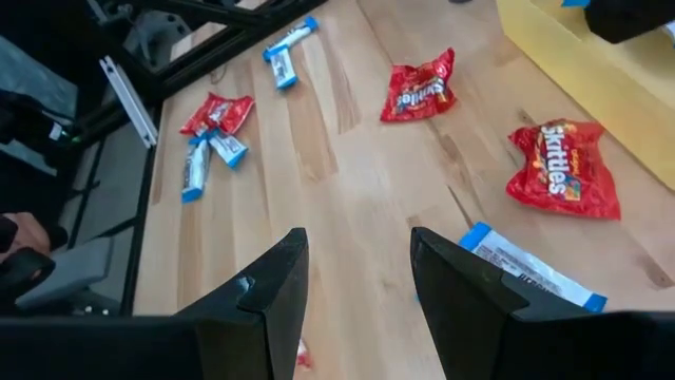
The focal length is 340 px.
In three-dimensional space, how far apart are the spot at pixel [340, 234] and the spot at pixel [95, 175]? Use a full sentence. As the crow flies, the spot at pixel [340, 234] to the spot at pixel [95, 175] is 284.1 centimetres.
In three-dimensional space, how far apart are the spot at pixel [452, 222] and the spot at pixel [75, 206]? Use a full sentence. As the crow flies, the spot at pixel [452, 222] to the spot at pixel [75, 206] is 289.8 centimetres.
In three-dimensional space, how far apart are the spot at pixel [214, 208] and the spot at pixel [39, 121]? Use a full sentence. As the crow flies, the spot at pixel [214, 208] to the spot at pixel [39, 121] is 47.0 centimetres.
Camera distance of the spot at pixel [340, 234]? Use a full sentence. Along the camera's viewing axis, the spot at pixel [340, 234] is 31.4 centimetres out.
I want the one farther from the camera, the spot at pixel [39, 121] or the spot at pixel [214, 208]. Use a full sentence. Of the two, the spot at pixel [39, 121] and the spot at pixel [214, 208], the farther is the spot at pixel [39, 121].
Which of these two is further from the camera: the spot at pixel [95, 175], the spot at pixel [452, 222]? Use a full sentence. Between the spot at pixel [95, 175] and the spot at pixel [452, 222], the greater distance from the camera belongs to the spot at pixel [95, 175].
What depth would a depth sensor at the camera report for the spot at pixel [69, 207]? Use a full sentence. From the viewpoint of this photo, the spot at pixel [69, 207] is 244.6 centimetres away.
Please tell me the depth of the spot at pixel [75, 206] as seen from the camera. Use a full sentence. Seen from the camera, the spot at pixel [75, 206] lies at a depth of 241.8 centimetres.
